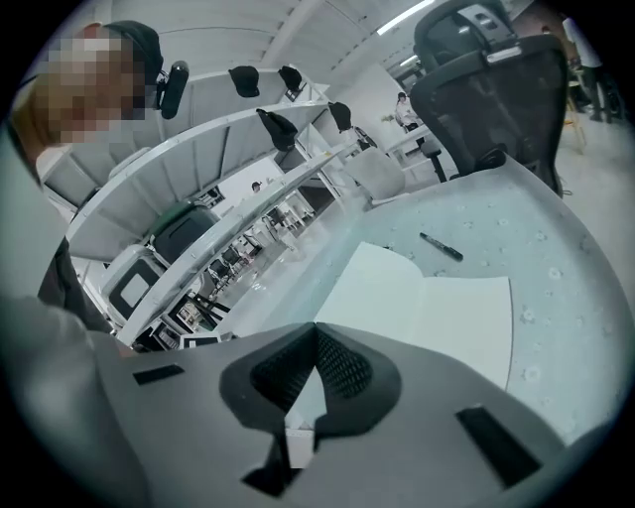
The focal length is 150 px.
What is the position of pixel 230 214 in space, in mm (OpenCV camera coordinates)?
(-321, -131, 499)

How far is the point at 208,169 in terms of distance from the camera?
77.2 centimetres

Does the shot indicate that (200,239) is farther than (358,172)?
No

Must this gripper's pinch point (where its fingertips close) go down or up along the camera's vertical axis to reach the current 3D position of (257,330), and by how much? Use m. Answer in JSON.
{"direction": "down", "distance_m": 0.250}

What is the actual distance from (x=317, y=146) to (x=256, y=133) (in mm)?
874

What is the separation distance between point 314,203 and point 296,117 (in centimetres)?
309.7

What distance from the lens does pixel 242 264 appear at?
16.368 feet

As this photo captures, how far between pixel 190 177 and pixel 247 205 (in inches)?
22.40

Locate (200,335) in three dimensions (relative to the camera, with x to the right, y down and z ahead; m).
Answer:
(-0.183, 0.134, 0.180)

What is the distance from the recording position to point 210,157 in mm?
686

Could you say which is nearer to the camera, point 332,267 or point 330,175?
point 332,267

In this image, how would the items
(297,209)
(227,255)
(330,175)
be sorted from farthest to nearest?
(227,255)
(297,209)
(330,175)

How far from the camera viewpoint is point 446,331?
154mm

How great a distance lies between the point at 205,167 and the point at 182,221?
0.483 metres

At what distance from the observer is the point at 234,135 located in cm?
65.3

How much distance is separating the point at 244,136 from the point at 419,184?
130.7 centimetres

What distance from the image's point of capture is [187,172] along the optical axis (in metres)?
0.616

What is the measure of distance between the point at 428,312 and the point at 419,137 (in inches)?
71.56

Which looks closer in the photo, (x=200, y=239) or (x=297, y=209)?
(x=200, y=239)

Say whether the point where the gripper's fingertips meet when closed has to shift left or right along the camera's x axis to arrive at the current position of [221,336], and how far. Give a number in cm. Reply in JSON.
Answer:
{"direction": "left", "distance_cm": 14.6}

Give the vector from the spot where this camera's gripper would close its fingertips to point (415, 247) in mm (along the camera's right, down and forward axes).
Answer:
(242, -60, 219)

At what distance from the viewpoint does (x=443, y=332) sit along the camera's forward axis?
0.157m

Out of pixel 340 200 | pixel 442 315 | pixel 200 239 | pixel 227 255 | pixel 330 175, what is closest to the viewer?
pixel 442 315

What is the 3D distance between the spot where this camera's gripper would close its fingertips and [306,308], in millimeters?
347

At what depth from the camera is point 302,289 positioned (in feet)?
1.739

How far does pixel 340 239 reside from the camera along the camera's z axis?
2.031ft

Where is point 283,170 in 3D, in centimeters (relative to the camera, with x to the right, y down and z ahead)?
(-89.5, -207.2, 354.5)
